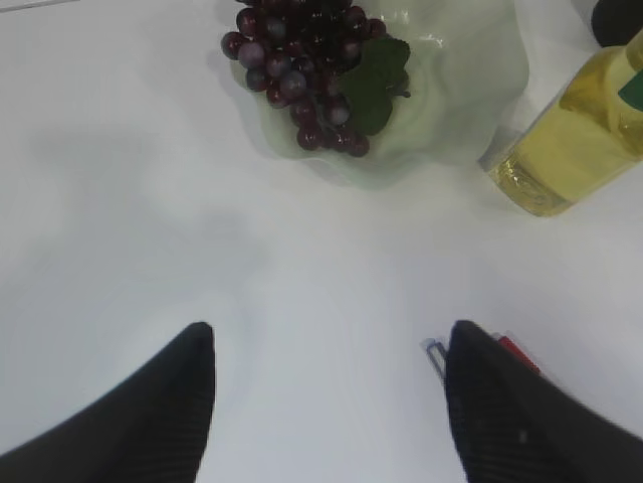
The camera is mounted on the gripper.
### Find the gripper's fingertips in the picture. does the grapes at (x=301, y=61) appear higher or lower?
higher

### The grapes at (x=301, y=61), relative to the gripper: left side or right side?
left

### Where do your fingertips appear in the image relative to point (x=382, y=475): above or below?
above

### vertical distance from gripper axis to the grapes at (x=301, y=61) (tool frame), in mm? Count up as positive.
54

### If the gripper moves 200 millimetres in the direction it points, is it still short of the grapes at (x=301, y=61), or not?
yes

